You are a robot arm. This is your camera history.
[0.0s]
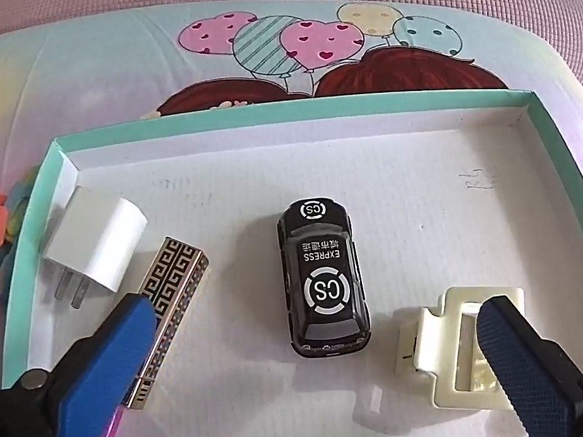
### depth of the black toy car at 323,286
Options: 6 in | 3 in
6 in

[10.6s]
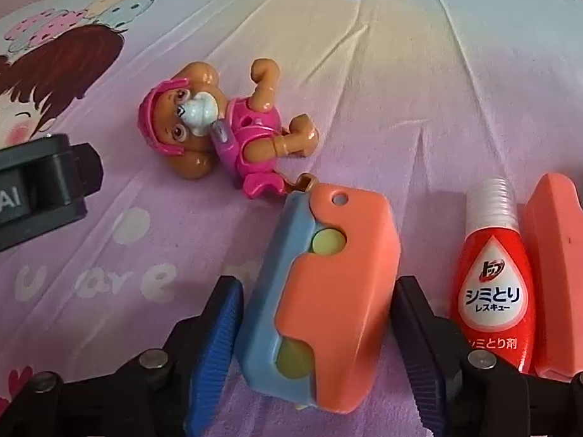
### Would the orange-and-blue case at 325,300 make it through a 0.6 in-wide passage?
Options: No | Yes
No

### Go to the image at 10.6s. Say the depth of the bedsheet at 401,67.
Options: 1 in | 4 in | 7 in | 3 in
7 in

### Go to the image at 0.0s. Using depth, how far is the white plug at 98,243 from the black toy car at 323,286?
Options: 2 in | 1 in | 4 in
4 in

